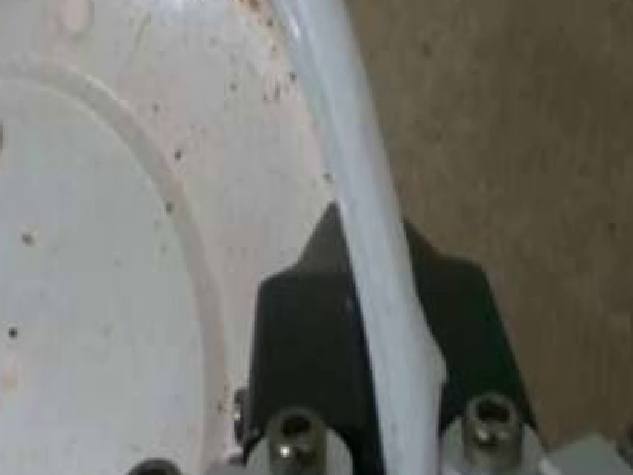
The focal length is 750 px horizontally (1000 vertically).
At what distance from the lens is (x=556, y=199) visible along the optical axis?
690 mm

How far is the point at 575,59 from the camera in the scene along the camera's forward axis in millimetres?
672

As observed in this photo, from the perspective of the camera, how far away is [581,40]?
2.194 ft

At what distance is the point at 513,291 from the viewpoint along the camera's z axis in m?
0.714

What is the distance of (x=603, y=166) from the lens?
2.202 ft

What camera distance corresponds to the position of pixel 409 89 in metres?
0.737

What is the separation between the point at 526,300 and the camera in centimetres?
71.1

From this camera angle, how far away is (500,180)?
27.93 inches
